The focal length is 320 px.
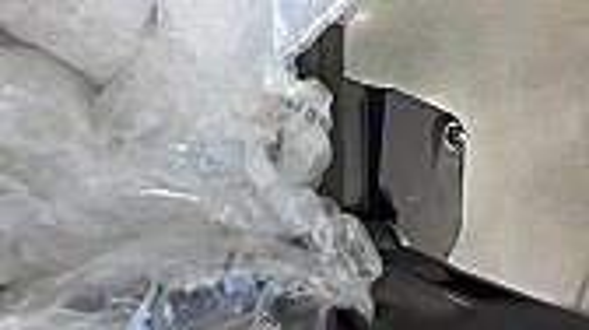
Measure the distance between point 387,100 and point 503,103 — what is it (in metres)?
0.74

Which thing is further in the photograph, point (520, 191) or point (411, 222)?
point (520, 191)

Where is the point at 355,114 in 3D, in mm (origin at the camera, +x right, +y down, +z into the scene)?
(111, -92, 576)

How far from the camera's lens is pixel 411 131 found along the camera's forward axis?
0.59 m

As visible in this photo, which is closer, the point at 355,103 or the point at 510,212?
the point at 355,103

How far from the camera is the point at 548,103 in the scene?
3.723 ft

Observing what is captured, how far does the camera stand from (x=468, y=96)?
104.0 centimetres

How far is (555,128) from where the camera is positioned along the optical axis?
116.3 cm

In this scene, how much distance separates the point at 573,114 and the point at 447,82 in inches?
22.66

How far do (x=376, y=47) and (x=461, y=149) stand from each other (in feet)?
1.44

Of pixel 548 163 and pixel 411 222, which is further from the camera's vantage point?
pixel 548 163

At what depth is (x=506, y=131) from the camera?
110.0 cm

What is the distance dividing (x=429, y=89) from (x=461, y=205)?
1.594 ft

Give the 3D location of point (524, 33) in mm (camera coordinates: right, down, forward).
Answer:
(768, -441, 1062)

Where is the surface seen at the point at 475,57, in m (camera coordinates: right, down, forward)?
(0.584, -0.347, 1.029)

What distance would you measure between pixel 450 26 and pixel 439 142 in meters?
0.58

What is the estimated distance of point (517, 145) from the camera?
112.0cm

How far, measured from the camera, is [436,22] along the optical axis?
97.8 centimetres

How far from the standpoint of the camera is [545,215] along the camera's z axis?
1.20 metres

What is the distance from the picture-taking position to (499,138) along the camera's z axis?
109.5 centimetres

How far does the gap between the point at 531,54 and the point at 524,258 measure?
0.73 metres
